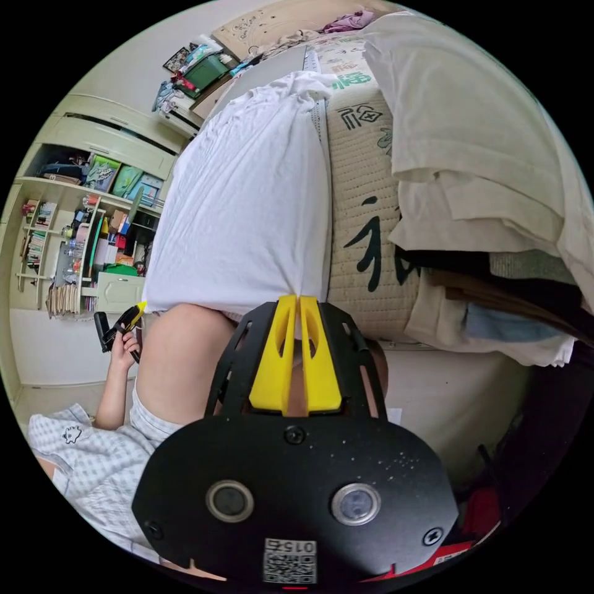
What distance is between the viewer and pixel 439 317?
0.153 metres

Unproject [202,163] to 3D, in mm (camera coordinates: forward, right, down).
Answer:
(395, -301, -431)

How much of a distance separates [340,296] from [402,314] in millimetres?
81

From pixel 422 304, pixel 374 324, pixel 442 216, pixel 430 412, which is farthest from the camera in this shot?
pixel 430 412

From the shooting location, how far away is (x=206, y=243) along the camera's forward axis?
31.5cm

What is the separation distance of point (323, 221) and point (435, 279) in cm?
15.1

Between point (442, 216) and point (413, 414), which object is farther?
point (413, 414)

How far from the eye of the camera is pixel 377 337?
0.235 meters

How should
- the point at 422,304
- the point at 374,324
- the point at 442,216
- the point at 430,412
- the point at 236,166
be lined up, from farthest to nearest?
1. the point at 430,412
2. the point at 236,166
3. the point at 374,324
4. the point at 422,304
5. the point at 442,216

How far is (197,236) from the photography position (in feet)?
1.109

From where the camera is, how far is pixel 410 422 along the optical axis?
58.1cm

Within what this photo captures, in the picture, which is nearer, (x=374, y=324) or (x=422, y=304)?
(x=422, y=304)

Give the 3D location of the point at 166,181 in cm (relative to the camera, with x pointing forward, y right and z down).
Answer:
(177.9, -196.6, -177.1)

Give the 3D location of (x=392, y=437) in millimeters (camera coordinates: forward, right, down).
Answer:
(41, 31, 45)

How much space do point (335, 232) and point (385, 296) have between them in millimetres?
106

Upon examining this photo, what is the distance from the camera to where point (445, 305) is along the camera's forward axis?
0.147 metres

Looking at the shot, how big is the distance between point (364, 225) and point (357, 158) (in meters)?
0.123

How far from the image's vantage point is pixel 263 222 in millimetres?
254

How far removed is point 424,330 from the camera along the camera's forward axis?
0.565 feet

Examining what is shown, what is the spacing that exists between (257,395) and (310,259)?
0.179 meters

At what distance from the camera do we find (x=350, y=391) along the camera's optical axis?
62 millimetres

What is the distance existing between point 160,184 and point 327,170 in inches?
118.74

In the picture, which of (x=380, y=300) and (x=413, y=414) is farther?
(x=413, y=414)
